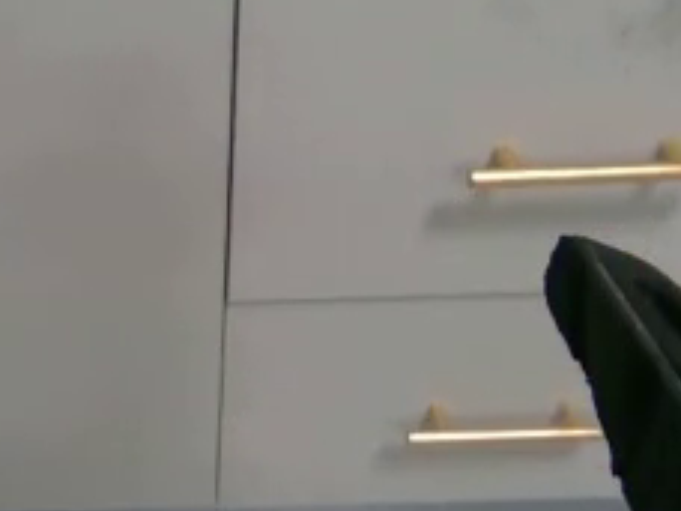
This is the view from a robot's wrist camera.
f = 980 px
**Please verify whether the lens is less than 40 centimetres from the spot at pixel (216, 491). Yes or no?**
No.

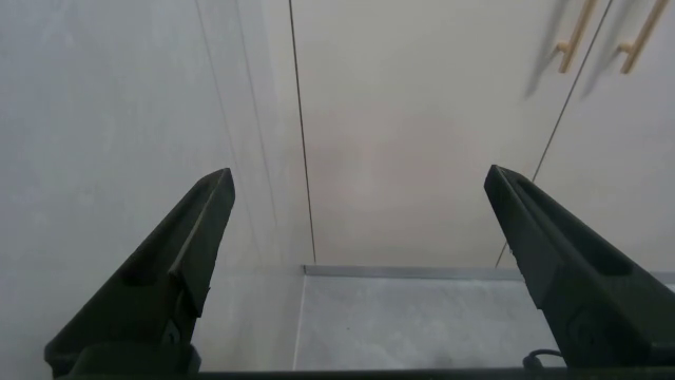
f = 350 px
**Please verify whether the lens is less than 100 centimetres from the spot at pixel (505, 100). Yes or no?**
Yes.

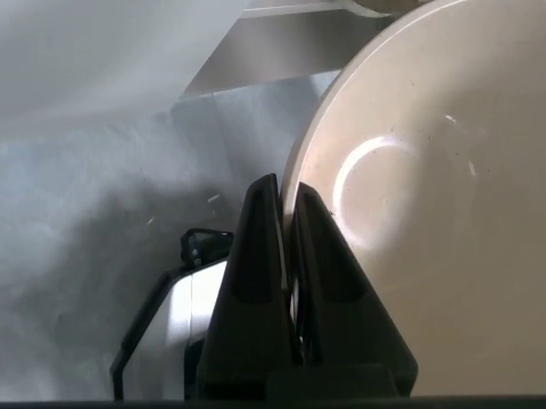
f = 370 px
**Please verify whether the lens is less than 80 centimetres from the spot at pixel (98, 178). Yes or no?**
Yes.

